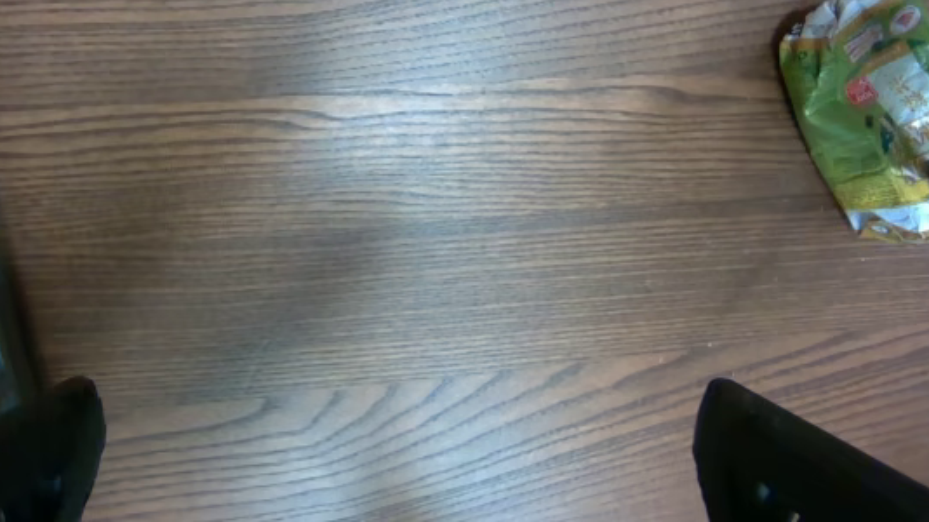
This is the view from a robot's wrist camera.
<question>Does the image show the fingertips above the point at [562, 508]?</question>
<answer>yes</answer>
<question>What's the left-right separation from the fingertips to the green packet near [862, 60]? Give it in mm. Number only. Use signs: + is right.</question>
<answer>241</answer>
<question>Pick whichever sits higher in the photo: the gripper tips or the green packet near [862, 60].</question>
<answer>the green packet near [862, 60]</answer>
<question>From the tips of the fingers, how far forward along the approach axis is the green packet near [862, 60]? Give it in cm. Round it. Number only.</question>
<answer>22</answer>
